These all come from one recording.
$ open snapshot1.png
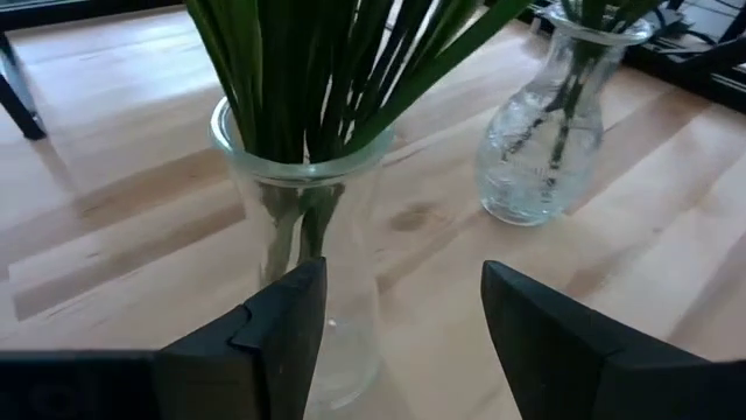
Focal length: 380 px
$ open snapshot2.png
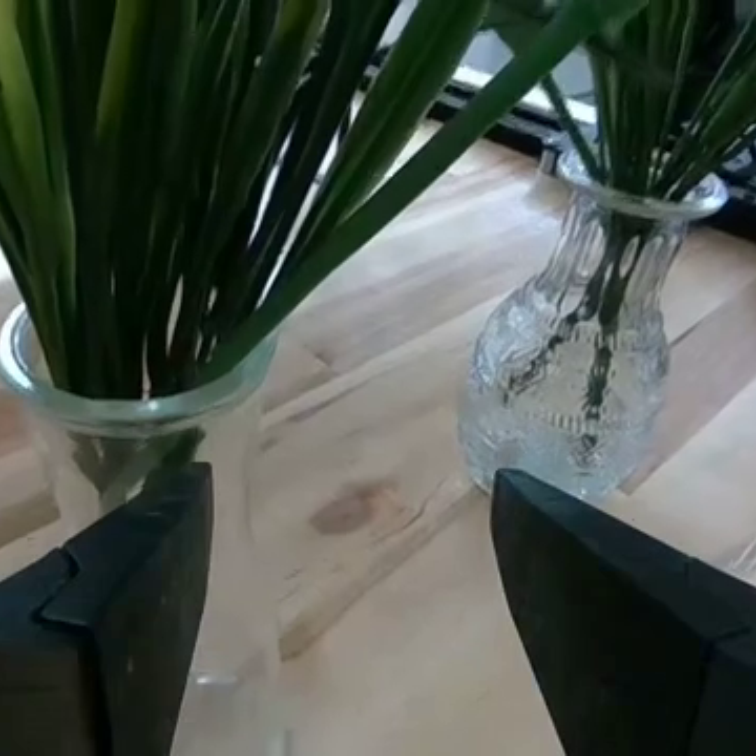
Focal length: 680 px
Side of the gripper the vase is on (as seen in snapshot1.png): right
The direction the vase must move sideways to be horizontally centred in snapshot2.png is left.
